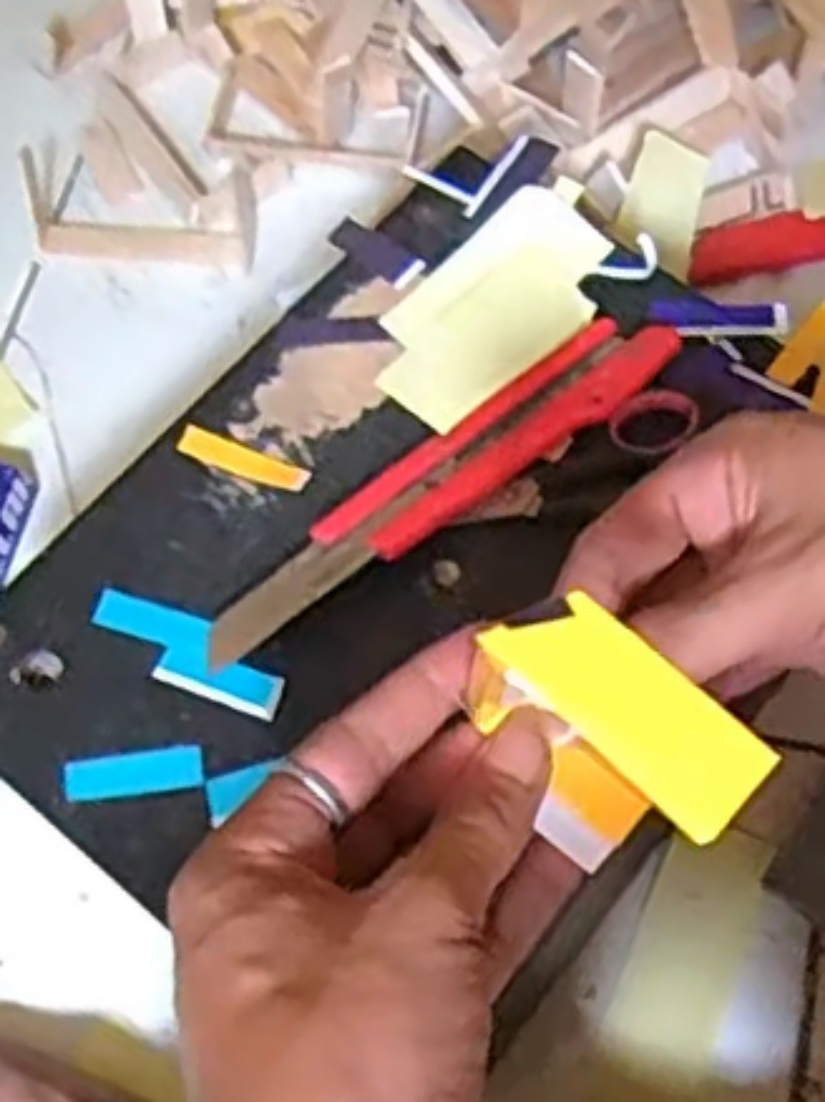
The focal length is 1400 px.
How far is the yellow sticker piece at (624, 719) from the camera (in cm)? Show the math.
Endpoints: (483, 628), (729, 825)
Physical size ≈ 5.4 cm
Size in the image = sqrt((729 - 483)^2 + (825 - 628)^2) = 315 px
Distance = focal length * physical size / size in the image = 1400 * 5.4 / 315 = 24.0 cm
